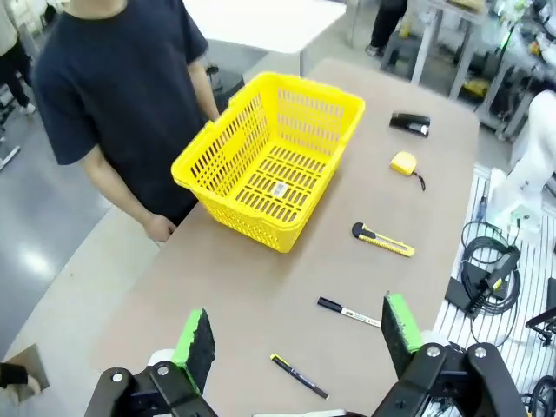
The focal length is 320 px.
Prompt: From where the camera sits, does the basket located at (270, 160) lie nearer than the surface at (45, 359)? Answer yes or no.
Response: Yes

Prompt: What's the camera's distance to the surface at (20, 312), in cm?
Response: 146.8 centimeters

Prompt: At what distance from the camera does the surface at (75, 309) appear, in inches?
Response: 57.7 inches

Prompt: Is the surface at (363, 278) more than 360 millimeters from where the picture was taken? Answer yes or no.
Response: Yes

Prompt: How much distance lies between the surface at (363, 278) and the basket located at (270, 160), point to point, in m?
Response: 0.368 meters

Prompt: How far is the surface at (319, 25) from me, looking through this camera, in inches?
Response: 48.3 inches

